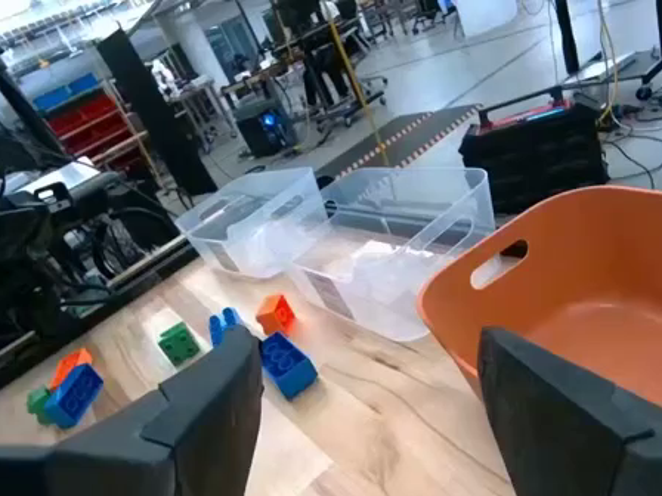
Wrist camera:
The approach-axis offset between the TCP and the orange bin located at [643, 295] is 18 cm.
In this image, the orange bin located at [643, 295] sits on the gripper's right.
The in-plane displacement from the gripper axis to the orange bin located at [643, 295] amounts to 19 cm right and 6 cm down.
